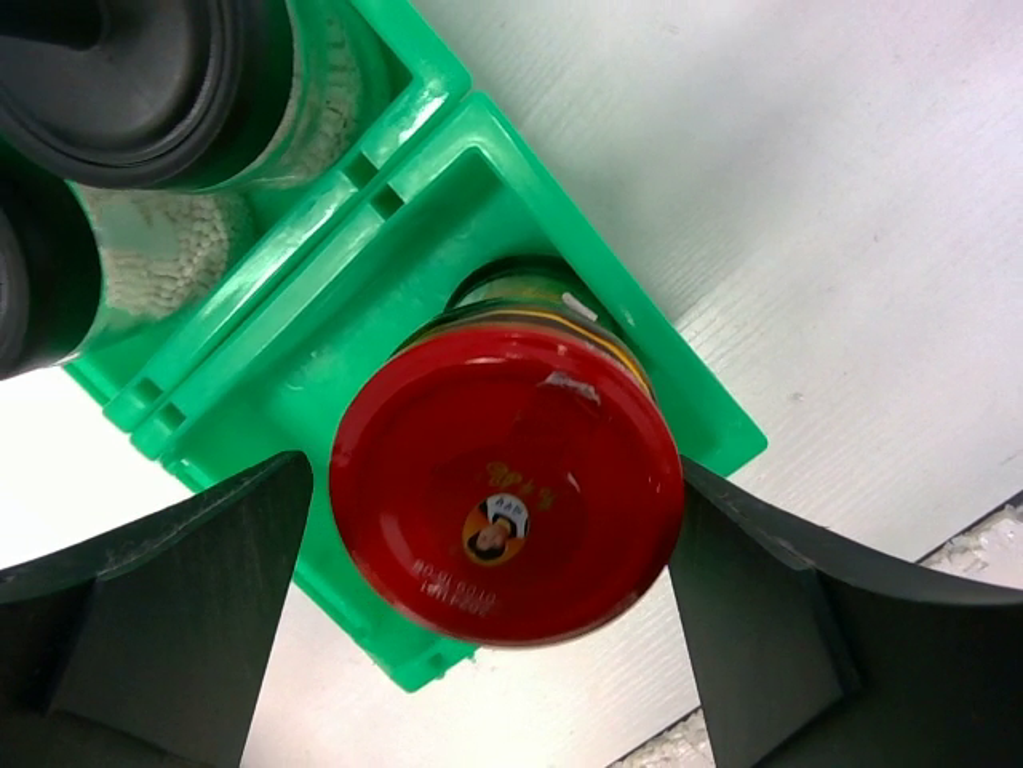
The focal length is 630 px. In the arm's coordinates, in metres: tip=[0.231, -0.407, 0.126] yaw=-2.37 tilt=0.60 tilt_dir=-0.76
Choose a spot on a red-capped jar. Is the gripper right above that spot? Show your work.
Red-capped jar: pixel (504, 504)
Going straight down, the gripper lands at: (482, 465)
Gap right in the picture ≈ 0.006 m
Gap up in the picture ≈ 0.008 m (measured parallel to the ground, though from here the point appears below the landing spot)
Picture right, in the arm's axes = (cos(yaw), sin(yaw)) = (cos(-2.37), sin(-2.37)) = (-0.717, -0.697)
Picture up, in the arm's axes = (-sin(yaw), cos(yaw)) = (0.697, -0.717)
Move = gap right * picture right + gap up * picture up = 0.006 * (-0.717, -0.697) + 0.008 * (0.697, -0.717) = (0.001, -0.010) m
Goal = tip + move = (0.231, -0.407) + (0.001, -0.010) = (0.232, -0.417) m
Distance to move = sqrt(0.001^2 + (-0.010)^2) = 0.010 m
Lined up (within 0.02 m)? 0.010 < 0.02, so yes
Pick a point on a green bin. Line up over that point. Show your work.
Green bin: pixel (704, 423)
Going straight down, the gripper lands at: (482, 465)
Gap right in the picture ≈ 0.059 m
Gap up in the picture ≈ 0.004 m
Picture right, in the arm's axes = (cos(yaw), sin(yaw)) = (cos(-2.37), sin(-2.37)) = (-0.717, -0.697)
Picture up, in the arm's axes = (-sin(yaw), cos(yaw)) = (0.697, -0.717)
Move = gap right * picture right + gap up * picture up = 0.059 * (-0.717, -0.697) + 0.004 * (0.697, -0.717) = (-0.040, -0.044) m
Goal = tip + move = (0.231, -0.407) + (-0.040, -0.044) = (0.191, -0.451) m
Distance to move = sqrt((-0.040)^2 + (-0.044)^2) = 0.059 m
Already lined up (within 0.02 m)? 0.059 >= 0.02, so no
